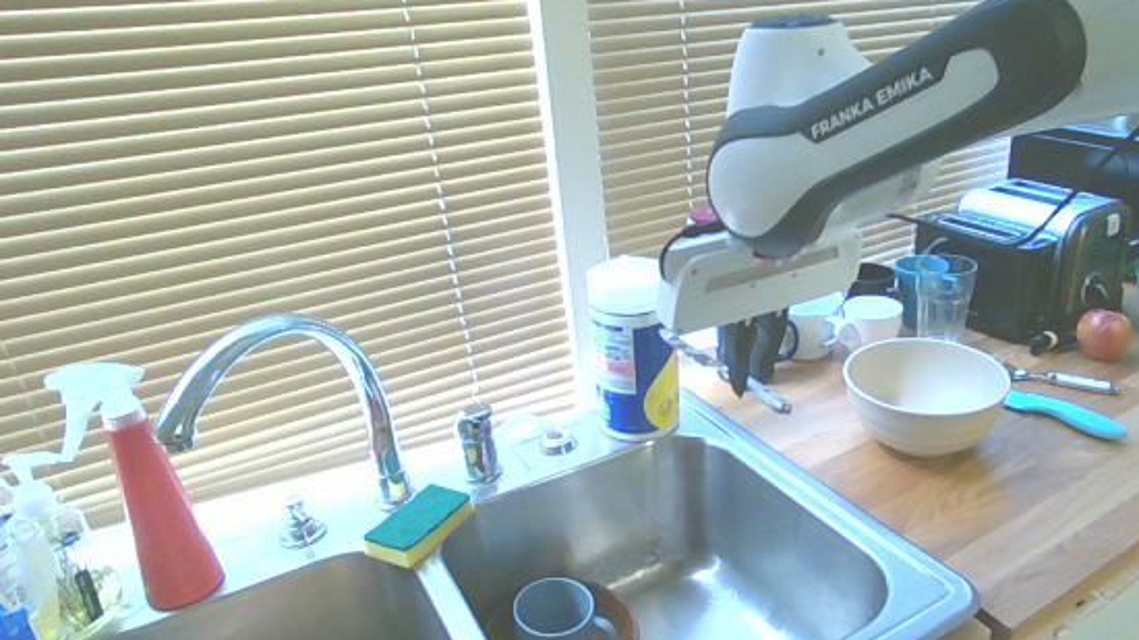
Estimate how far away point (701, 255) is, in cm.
68.6
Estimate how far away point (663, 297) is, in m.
0.69
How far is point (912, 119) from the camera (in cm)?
43.9
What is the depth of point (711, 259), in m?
0.68
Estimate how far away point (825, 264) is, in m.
0.75
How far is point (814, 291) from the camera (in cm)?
75.4
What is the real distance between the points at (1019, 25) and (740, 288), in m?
0.35
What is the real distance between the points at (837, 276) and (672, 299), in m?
0.17
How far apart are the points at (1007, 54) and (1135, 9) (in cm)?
5.6
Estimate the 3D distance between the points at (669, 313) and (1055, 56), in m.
0.37
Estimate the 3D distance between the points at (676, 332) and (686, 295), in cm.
3.6
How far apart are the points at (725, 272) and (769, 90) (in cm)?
15.7
